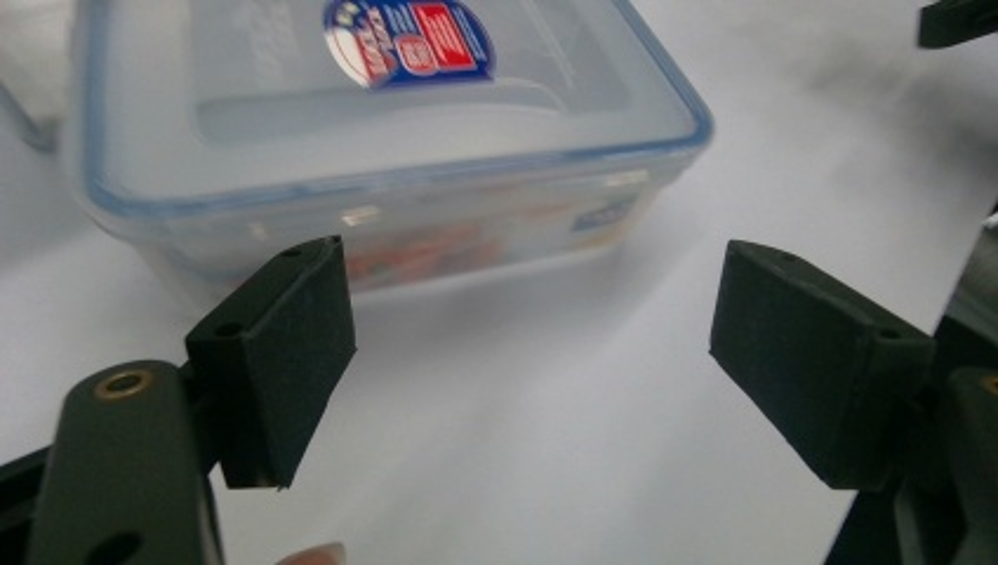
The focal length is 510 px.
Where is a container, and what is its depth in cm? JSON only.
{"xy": [380, 130], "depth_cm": 15.1}
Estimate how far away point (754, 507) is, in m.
0.180
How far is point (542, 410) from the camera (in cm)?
18.5
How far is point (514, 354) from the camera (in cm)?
19.5
